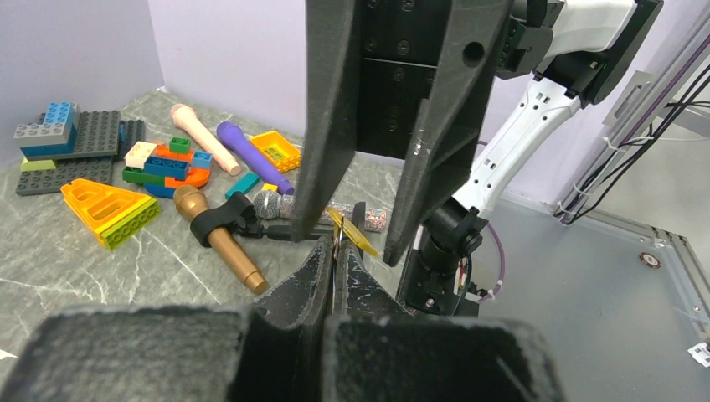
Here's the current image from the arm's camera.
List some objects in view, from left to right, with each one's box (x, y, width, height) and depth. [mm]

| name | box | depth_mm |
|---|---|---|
| blue toy block | [20, 126, 57, 34] | 589 |
| blue toy block | [43, 102, 34, 24] | 612 |
| green toy block | [122, 167, 43, 19] | 592 |
| blue toy block | [143, 157, 46, 23] | 595 |
| blue toy block | [143, 184, 33, 14] | 612 |
| orange toy block | [155, 145, 39, 18] | 674 |
| orange toy block | [164, 167, 47, 21] | 635 |
| green toy block | [169, 137, 22, 17] | 673 |
| brown microphone | [173, 185, 96, 110] | 580 |
| black strap | [190, 192, 68, 56] | 563 |
| blue toy block | [191, 152, 22, 17] | 651 |
| purple microphone | [216, 121, 79, 74] | 735 |
| blue toy block | [225, 172, 35, 27] | 683 |

